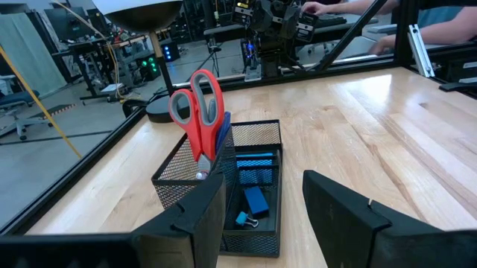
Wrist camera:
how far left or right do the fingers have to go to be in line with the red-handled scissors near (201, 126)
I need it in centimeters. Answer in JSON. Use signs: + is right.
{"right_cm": -5.5}

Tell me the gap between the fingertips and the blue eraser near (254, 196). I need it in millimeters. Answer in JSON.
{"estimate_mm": 210}

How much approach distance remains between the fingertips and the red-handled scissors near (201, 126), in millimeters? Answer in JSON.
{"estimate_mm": 163}

